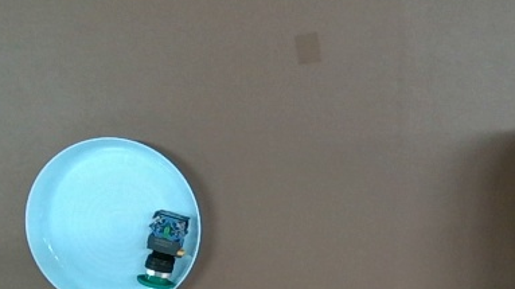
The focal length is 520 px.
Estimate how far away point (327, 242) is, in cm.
56.0
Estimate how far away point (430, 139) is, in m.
0.543
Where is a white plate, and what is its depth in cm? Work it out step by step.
Pixel: (96, 195)
Edge pixels: (26, 224), (199, 224)
Span in the image = 199 - 26 = 173 px
Real span ≈ 18.1 cm
Distance from the camera = focal length × real span / span in the image = 520 × 18.1 / 173 = 54.4 cm
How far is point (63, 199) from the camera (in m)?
0.553
